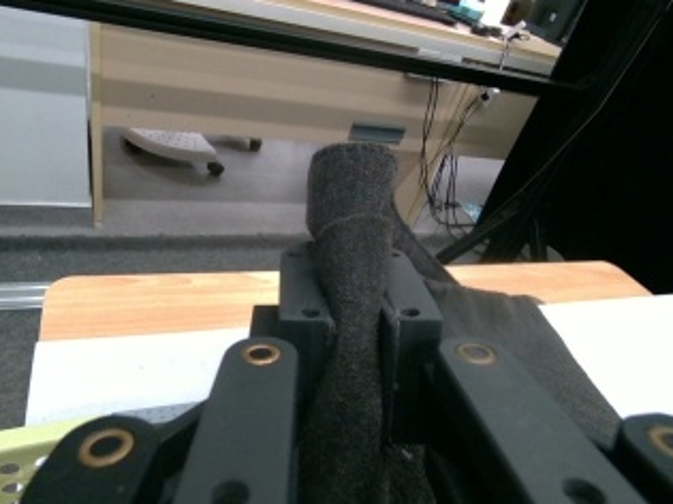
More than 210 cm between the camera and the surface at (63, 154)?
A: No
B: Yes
A
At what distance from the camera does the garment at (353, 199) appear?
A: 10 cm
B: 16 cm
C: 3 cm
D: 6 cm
A
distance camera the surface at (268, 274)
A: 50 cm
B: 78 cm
A
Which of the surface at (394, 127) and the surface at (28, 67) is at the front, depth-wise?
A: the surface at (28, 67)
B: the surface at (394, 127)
A
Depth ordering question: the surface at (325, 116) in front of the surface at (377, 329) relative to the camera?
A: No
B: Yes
A
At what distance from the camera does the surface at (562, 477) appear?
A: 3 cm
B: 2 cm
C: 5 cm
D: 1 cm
C
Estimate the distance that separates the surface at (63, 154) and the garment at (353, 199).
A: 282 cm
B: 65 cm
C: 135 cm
C
